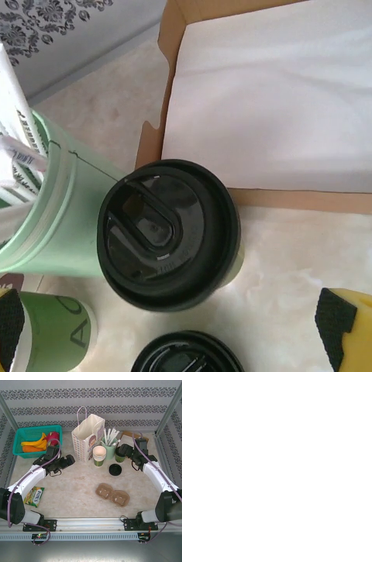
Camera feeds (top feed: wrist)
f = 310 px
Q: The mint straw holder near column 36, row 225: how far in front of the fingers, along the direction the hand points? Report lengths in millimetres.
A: 71 mm
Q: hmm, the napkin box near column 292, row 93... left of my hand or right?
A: Right
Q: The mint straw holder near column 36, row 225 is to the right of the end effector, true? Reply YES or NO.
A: NO
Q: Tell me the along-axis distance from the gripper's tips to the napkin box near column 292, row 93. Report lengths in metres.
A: 0.212 m
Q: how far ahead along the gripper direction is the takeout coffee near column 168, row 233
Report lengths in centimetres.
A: 6.9 cm
